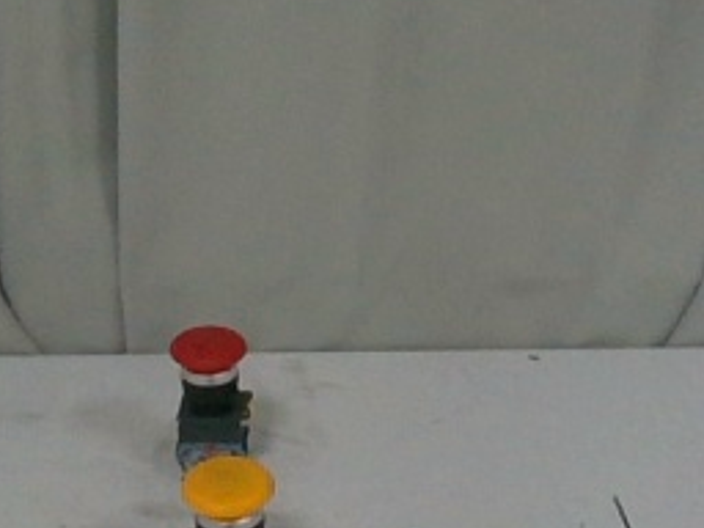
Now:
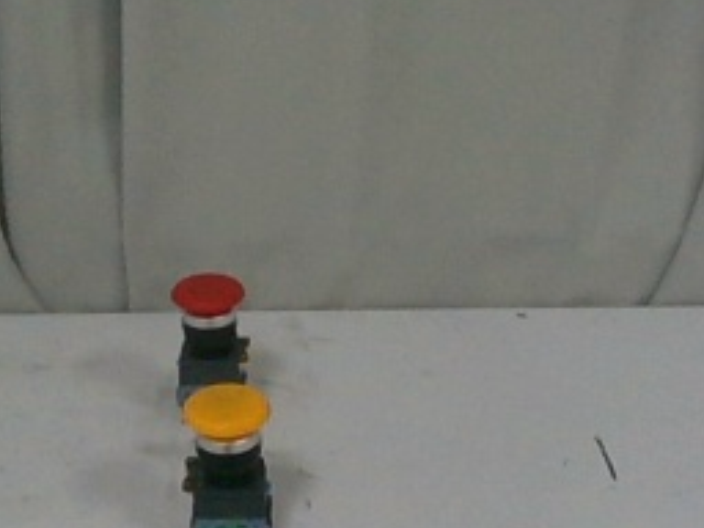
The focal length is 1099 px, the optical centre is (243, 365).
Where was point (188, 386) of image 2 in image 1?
[187, 445]
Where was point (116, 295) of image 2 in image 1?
[113, 337]
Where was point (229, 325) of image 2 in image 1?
[230, 381]
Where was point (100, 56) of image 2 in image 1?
[94, 96]
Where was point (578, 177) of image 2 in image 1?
[595, 219]
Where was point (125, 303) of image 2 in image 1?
[122, 345]
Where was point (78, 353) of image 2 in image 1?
[73, 401]
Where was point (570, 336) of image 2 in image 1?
[585, 382]
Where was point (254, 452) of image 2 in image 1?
out of view
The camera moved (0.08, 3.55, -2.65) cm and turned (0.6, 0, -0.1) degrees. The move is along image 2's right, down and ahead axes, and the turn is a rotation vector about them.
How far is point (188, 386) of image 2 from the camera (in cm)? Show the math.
Same point in image 1: (187, 445)
Lens distortion: small
Corrected for the turn = (187, 445) rotated by (-0.6, 0, 0.1) degrees = (187, 456)
Parallax in y = 456 - 386 = 70 px
Pixels from centre = 456 - 365 = 91 px
Depth = (focal length * move down - pixels from centre * move ahead) / parallax = (1099 * 3.55 - 91 * (-2.65)) / 70 = (3901.45 - (-241.15)) / 70 = 4142.6 / 70 = 59.2 cm
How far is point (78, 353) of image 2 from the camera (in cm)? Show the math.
Same point in image 1: (73, 401)
Lens distortion: small
Corrected for the turn = (73, 401) rotated by (-0.6, 0, 0.1) degrees = (73, 412)
Parallax in y = 412 - 353 = 59 px
Pixels from centre = 412 - 365 = 47 px
Depth = (focal length * move down - pixels from centre * move ahead) / parallax = (1099 * 3.55 - 47 * (-2.65)) / 59 = (3901.45 - (-124.55)) / 59 = 4026 / 59 = 68.2 cm
